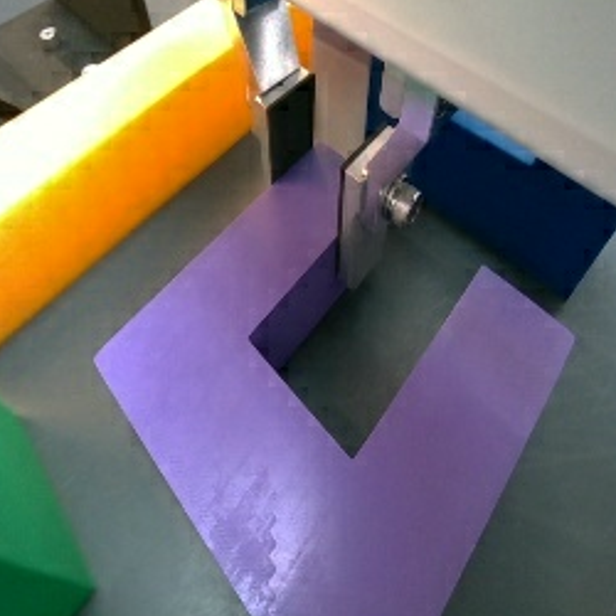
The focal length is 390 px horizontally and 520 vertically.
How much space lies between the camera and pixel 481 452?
4.12 inches

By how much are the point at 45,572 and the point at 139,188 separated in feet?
0.383

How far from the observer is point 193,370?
0.385ft

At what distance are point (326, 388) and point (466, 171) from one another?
0.282 ft

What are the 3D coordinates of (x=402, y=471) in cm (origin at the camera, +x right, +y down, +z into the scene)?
(2.5, 3.3, 10.3)

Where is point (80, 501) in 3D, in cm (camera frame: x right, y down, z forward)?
(-7.5, 4.8, 12.4)

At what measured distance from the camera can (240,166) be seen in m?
0.192

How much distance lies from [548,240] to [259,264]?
0.108 m

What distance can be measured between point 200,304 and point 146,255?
57 mm

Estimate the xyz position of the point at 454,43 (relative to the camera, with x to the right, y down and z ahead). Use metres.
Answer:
(0.025, -0.034, 0.066)

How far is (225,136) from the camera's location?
0.631 ft

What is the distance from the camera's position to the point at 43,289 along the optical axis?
154mm

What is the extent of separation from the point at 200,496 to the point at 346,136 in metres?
0.152

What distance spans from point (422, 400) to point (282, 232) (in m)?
0.066

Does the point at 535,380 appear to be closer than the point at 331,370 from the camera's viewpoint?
Yes

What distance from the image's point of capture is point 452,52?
0.067 m

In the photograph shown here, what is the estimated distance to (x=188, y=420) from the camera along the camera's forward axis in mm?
110

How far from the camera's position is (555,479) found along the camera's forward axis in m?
0.124

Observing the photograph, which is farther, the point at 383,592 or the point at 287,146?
the point at 287,146

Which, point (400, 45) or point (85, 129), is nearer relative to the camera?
point (400, 45)

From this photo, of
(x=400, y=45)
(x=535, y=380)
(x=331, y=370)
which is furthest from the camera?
(x=331, y=370)

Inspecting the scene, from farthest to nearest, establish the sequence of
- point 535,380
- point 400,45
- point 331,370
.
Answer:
1. point 331,370
2. point 535,380
3. point 400,45

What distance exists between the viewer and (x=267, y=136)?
0.140 metres
